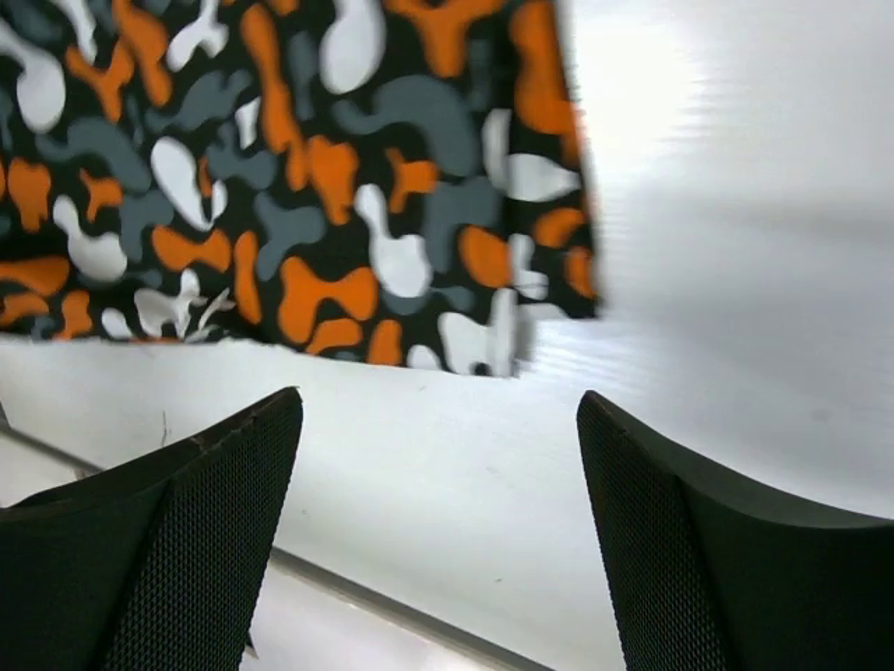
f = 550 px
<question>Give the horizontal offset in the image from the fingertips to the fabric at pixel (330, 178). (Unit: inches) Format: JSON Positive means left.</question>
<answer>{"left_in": 2.2}</answer>
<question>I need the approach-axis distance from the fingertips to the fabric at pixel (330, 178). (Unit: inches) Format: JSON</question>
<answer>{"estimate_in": 5.4}</answer>
